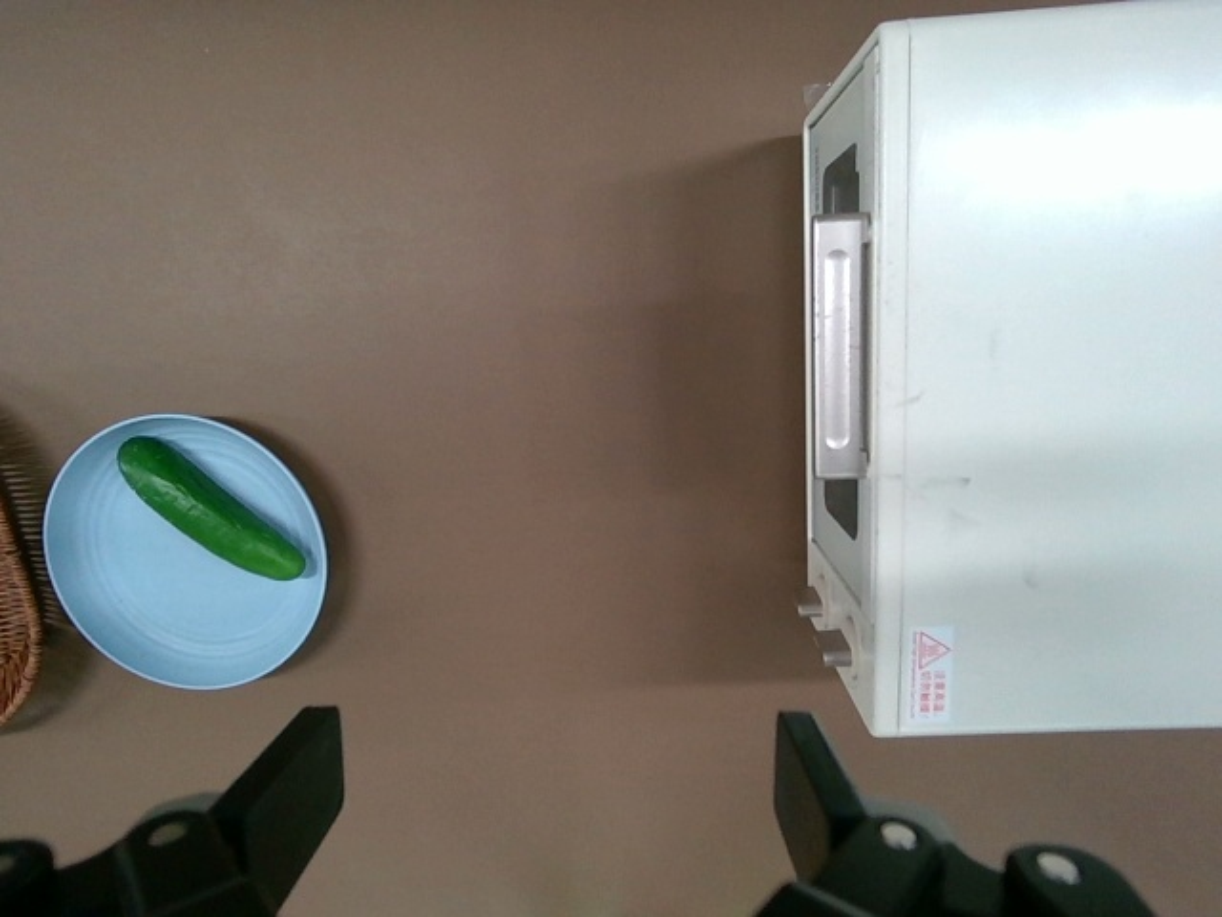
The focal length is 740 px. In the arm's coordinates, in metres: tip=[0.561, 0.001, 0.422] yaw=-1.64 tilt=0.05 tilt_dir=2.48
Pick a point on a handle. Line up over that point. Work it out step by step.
Handle: pixel (837, 258)
Going straight down, the gripper lands at: (624, 435)
Error right in the image ≈ 0.113 m
Error up in the image ≈ 0.114 m
Image right, in the arm's axes = (cos(yaw), sin(yaw)) = (cos(-1.64), sin(-1.64)) = (-0.069, -0.998)
Image up, in the arm's axes = (-sin(yaw), cos(yaw)) = (0.998, -0.069)
Move = error right × image right + error up × image up = 0.113 × (-0.069, -0.998) + 0.114 × (0.998, -0.069) = (0.106, -0.121) m
New position = tip + move = (0.561, 0.001) + (0.106, -0.121) = (0.667, -0.120) m
Distance to move = √(0.106² + (-0.121)²) = 0.161 m
Lined up before the move (within 0.02 m)? 0.161 ≥ 0.02, so no
